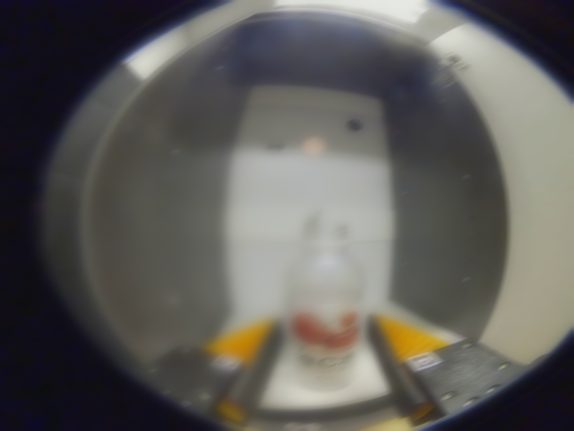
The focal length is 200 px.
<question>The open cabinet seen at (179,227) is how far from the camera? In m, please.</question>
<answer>0.192</answer>
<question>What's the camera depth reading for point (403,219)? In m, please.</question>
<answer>0.354</answer>
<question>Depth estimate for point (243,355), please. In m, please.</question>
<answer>0.097</answer>
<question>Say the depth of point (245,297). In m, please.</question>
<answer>0.362</answer>
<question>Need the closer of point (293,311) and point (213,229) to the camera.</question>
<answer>point (293,311)</answer>
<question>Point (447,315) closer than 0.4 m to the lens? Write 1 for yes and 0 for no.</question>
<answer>1</answer>
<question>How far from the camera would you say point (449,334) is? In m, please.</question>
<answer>0.156</answer>
